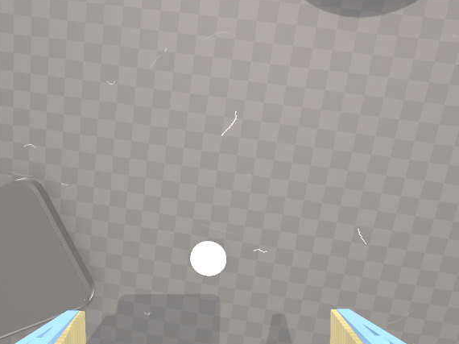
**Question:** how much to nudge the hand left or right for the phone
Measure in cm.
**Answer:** 10.5 to the left

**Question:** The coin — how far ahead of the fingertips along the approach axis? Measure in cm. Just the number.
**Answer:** 6.5

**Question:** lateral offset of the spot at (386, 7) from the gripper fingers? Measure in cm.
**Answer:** 7.8 to the right

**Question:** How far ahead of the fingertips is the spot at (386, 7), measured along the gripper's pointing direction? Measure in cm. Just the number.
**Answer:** 4.4

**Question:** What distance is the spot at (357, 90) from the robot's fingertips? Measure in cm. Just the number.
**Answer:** 12.0

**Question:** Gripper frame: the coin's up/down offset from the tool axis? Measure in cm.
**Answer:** 0.3 up

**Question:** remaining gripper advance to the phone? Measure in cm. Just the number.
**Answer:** 6.8

